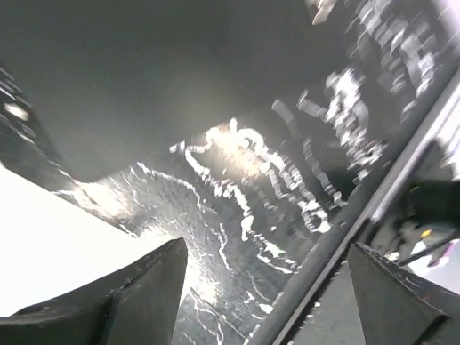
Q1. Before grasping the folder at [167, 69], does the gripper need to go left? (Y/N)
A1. Y.

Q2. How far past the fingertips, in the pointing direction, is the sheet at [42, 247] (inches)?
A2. Approximately 1.8 inches.

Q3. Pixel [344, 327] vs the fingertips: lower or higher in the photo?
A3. Lower.

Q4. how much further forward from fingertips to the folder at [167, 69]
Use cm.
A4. Approximately 18.1 centimeters.

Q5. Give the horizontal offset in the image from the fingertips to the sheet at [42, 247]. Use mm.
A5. 156 millimeters left.

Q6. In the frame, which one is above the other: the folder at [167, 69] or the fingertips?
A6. The folder at [167, 69].

